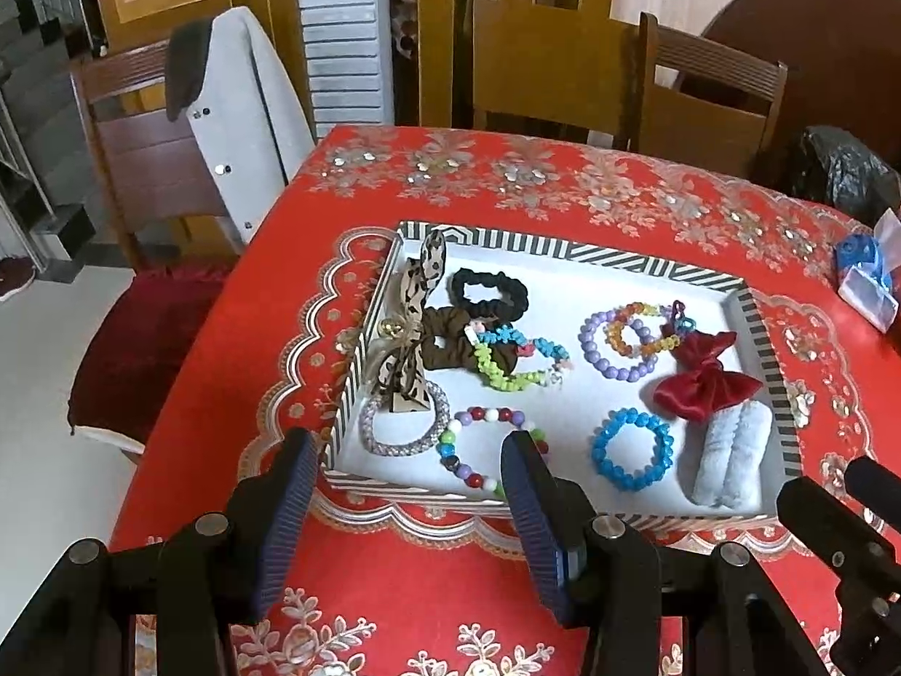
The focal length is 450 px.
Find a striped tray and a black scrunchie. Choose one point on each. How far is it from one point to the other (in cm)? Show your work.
Striped tray: pixel (572, 281), depth ≈ 37.4 cm
Black scrunchie: pixel (499, 310), depth ≈ 32.4 cm
Offset across the image ≈ 8.2 cm
Depth offset = 37.4 − 32.4 = 5.0 cm
Distance = √(offset across the image² + depth offset²) = √(8.2² + 5.0²) = 9.6 cm
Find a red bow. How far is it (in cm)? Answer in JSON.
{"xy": [705, 388], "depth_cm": 27.3}
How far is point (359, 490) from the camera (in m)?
0.256
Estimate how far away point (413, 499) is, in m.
0.247
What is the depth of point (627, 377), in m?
0.309
